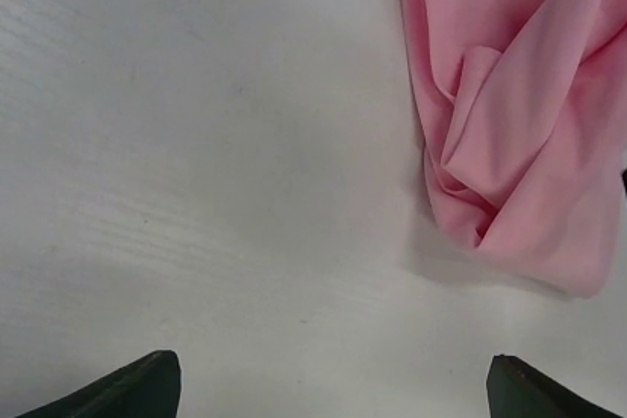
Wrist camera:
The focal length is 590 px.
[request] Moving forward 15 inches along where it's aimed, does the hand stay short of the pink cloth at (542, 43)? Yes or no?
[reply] no
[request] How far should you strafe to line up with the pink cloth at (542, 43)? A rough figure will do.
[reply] Close to 0.08 metres right.
